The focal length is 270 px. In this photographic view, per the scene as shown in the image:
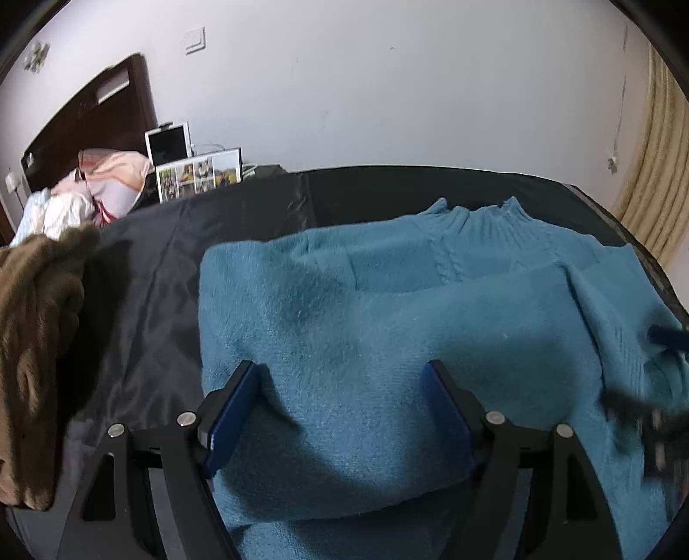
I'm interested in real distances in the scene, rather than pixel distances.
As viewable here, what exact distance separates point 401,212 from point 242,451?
251 millimetres

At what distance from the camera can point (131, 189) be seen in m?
0.665

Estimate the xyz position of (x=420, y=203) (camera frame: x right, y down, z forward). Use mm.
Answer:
(85, -85, 282)

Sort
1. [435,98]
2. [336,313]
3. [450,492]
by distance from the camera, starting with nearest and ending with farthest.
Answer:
[450,492] < [336,313] < [435,98]

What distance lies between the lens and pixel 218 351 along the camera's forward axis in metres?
0.122

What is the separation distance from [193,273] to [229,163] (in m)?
0.541

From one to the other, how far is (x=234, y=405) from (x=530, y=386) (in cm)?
14.9

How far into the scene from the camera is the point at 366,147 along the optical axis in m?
0.795

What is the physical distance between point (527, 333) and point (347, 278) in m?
0.125

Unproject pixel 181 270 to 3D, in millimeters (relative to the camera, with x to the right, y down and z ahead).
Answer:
(-146, -10, 209)

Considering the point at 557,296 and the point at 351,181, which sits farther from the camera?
the point at 351,181

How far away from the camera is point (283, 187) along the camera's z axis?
31.3 cm

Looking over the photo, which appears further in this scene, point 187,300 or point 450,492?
point 187,300

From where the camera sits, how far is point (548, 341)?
0.133m

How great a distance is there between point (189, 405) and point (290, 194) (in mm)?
246

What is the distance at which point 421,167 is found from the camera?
36.2cm

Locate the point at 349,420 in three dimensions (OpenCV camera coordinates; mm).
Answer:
(2, 57, 99)

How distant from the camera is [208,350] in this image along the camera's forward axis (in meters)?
0.125

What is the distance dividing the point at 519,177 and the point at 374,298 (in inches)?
16.62

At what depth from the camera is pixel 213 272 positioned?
0.149 m

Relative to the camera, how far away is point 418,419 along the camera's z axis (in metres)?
0.100

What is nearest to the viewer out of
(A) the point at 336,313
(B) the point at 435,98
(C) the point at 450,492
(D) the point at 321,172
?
(C) the point at 450,492
